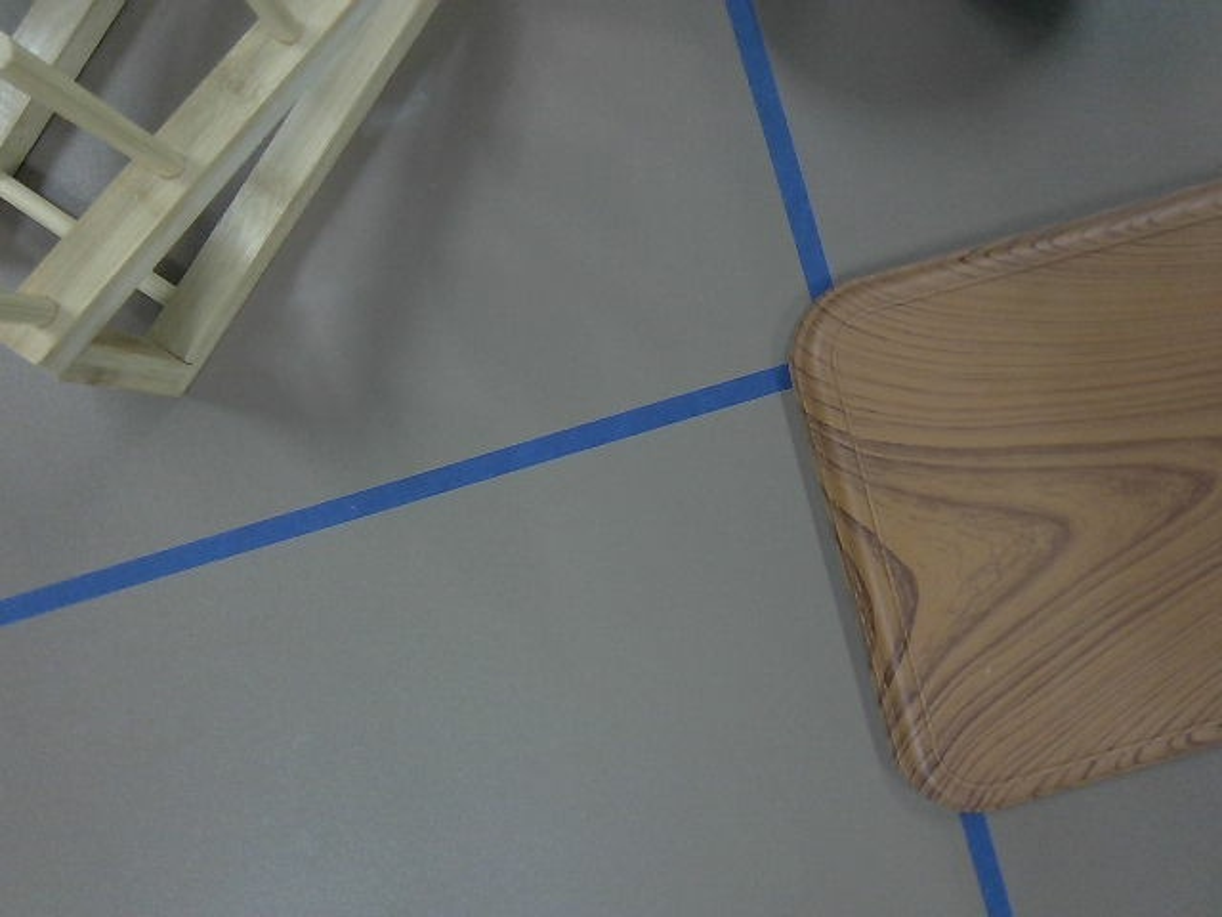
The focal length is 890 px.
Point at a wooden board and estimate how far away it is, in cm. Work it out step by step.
Pixel: (1012, 400)
Opposite edges: (997, 246), (1136, 766)
Size in the image = sqrt((1136 - 997)**2 + (766 - 246)**2) = 538 px
Real size ~ 21.2 cm
Distance from the camera = focal length * real size / size in the image = 890 * 21.2 / 538 = 35.1 cm
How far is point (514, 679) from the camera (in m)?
0.357
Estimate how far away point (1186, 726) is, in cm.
34.9
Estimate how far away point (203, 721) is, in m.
0.356
